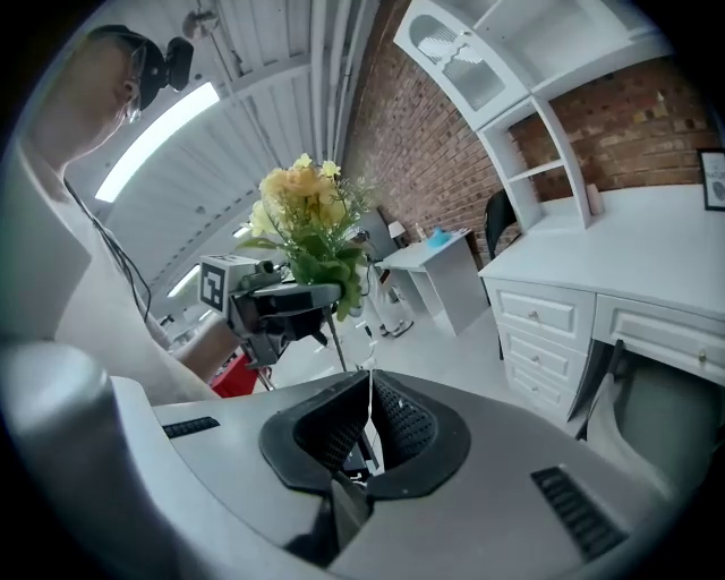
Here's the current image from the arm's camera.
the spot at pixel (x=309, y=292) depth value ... 0.18 meters.
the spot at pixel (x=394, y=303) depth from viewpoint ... 2.52 meters.
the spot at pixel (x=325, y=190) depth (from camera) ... 0.15 meters.
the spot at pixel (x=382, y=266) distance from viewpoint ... 1.95 meters.
